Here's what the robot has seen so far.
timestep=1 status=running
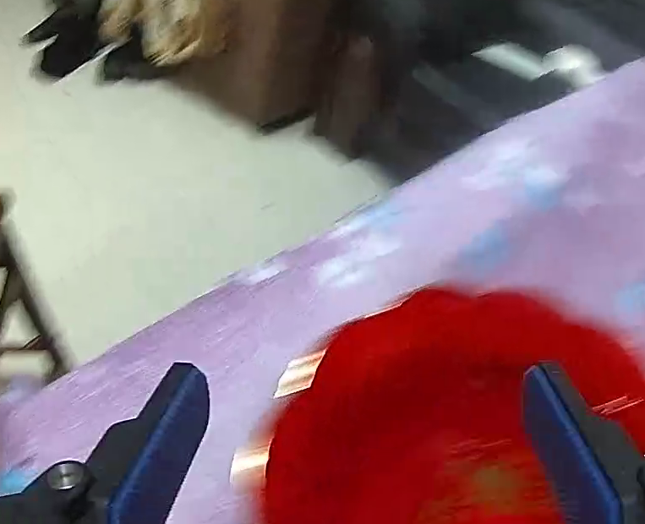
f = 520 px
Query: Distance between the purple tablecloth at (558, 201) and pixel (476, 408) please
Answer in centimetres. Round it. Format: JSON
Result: {"value_cm": 19}
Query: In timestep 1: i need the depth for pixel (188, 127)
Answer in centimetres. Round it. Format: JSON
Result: {"value_cm": 151}
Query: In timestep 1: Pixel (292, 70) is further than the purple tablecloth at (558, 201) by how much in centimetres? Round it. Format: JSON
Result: {"value_cm": 104}
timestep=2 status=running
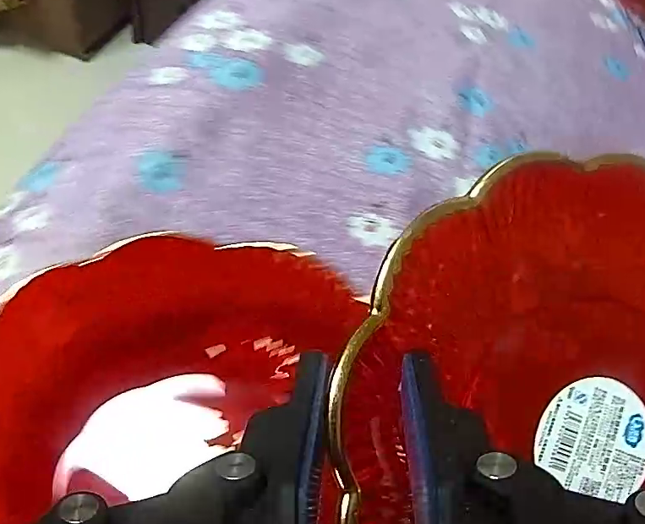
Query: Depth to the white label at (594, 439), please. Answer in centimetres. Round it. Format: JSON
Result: {"value_cm": 14}
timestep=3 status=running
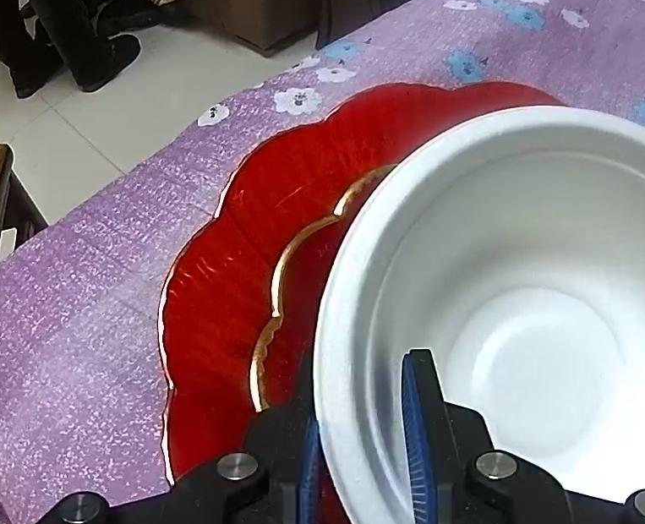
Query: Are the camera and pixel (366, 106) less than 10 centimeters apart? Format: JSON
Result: {"value": false}
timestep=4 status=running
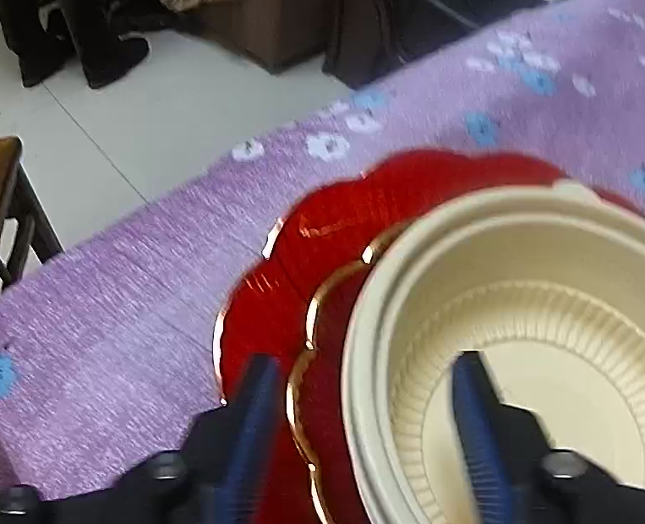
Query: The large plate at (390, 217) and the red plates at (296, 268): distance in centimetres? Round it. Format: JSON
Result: {"value_cm": 4}
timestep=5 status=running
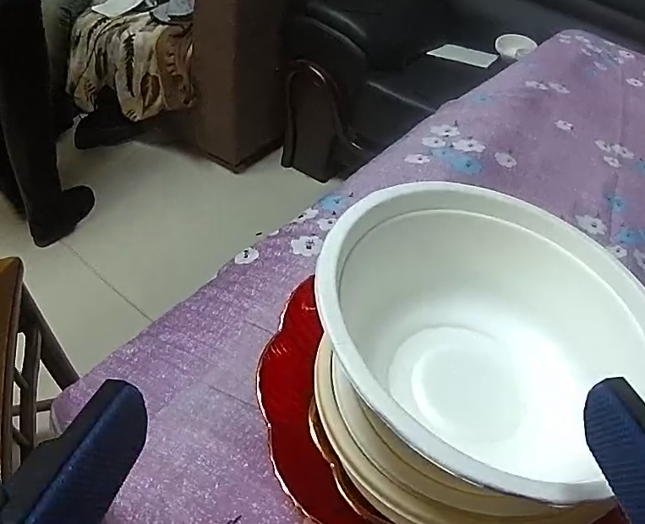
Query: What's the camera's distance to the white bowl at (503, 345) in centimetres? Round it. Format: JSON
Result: {"value_cm": 21}
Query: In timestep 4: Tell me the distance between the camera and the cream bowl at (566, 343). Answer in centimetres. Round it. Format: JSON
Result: {"value_cm": 17}
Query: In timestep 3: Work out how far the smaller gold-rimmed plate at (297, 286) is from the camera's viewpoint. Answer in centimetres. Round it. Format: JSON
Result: {"value_cm": 15}
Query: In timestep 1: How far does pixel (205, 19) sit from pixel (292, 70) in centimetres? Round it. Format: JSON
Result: {"value_cm": 31}
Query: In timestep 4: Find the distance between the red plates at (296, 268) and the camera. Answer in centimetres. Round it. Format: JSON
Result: {"value_cm": 17}
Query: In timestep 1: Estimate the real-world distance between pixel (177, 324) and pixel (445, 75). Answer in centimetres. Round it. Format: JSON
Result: {"value_cm": 113}
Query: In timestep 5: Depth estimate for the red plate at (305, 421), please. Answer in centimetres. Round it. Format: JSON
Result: {"value_cm": 22}
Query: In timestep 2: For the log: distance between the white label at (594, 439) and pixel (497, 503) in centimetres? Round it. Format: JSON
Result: {"value_cm": 9}
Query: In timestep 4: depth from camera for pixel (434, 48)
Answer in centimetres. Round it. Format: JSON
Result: {"value_cm": 118}
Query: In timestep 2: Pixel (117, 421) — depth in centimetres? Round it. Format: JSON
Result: {"value_cm": 18}
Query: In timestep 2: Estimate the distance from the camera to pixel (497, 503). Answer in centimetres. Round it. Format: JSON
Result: {"value_cm": 7}
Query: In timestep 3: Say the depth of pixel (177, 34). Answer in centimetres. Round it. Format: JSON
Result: {"value_cm": 153}
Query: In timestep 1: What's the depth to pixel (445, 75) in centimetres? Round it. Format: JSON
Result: {"value_cm": 119}
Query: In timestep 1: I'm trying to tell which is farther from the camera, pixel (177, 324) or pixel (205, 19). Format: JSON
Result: {"value": "pixel (205, 19)"}
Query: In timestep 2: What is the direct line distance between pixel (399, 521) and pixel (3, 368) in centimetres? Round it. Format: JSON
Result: {"value_cm": 14}
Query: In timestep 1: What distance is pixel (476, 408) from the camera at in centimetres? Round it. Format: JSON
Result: {"value_cm": 22}
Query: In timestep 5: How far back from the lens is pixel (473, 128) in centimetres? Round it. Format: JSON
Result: {"value_cm": 45}
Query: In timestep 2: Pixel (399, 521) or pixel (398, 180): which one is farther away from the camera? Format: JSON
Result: {"value": "pixel (398, 180)"}
